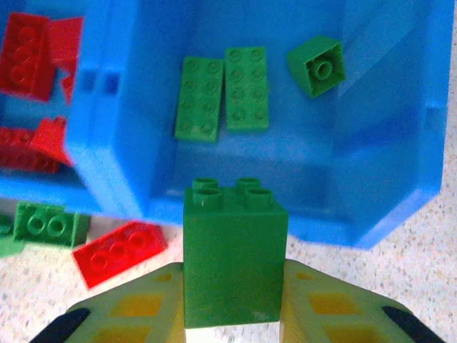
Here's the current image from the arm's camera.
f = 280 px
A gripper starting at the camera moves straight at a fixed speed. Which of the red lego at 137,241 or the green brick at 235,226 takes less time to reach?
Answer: the green brick
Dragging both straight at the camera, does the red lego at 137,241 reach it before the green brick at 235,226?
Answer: no
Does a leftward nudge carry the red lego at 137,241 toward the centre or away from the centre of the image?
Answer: away from the centre
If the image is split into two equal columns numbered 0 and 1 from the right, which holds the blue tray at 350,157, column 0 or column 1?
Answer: column 0
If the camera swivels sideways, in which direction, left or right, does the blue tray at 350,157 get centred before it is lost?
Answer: right
